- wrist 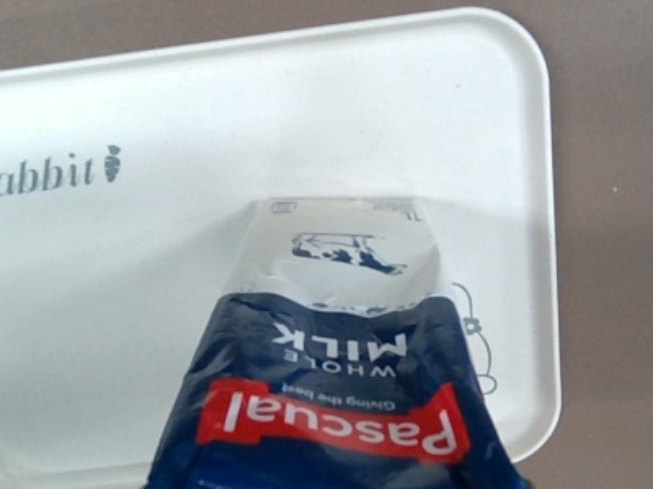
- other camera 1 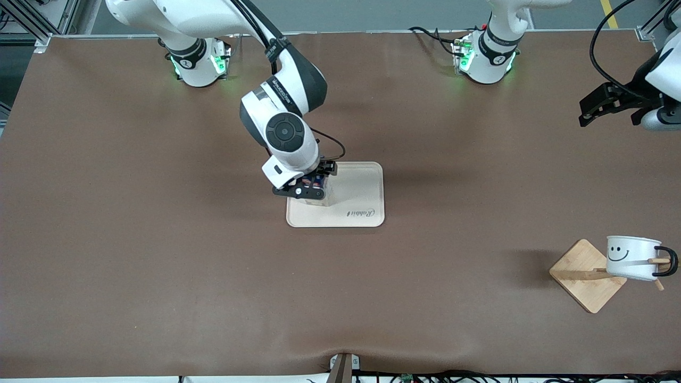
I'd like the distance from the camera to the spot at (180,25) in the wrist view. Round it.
28 cm or so.
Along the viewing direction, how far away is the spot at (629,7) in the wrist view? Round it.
Estimated at 26 cm.
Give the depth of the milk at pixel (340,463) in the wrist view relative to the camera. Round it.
The depth is 11 cm.
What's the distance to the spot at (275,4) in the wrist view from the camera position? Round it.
Somewhere near 27 cm.
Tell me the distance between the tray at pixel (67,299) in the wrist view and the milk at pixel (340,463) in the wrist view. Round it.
Just about 23 cm.
